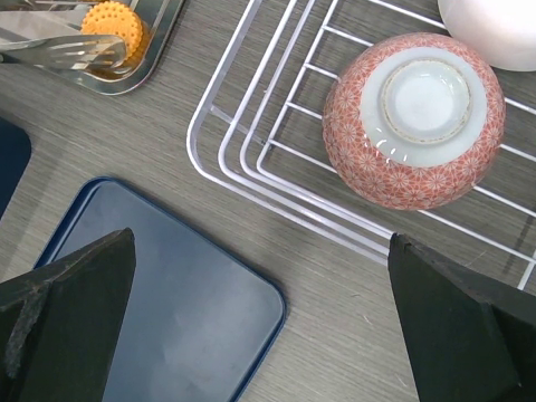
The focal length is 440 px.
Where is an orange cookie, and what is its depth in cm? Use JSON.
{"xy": [111, 17], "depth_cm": 33.8}
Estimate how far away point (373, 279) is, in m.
0.312
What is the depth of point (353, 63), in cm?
27.6
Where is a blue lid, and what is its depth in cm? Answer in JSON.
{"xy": [204, 318], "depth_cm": 32.7}
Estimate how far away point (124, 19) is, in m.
0.336
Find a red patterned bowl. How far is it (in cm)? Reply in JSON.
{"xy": [413, 115], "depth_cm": 24.1}
